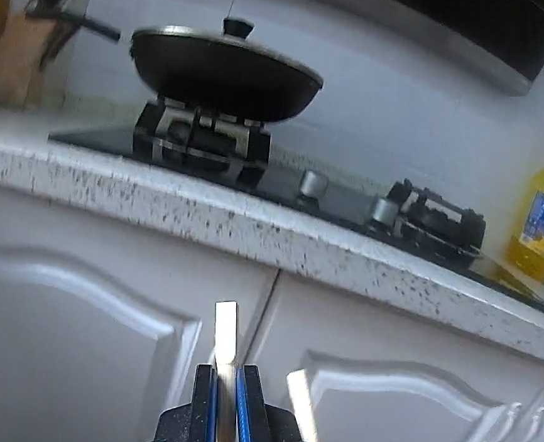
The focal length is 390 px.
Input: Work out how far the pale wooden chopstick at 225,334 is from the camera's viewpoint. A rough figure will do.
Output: 125 mm.
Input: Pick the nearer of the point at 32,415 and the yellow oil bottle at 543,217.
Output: The point at 32,415.
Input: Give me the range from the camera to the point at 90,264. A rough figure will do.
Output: 384 mm.
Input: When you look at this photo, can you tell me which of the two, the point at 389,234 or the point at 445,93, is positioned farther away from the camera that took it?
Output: The point at 445,93.
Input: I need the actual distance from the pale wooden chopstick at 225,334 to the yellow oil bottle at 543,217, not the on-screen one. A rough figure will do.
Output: 999 mm.
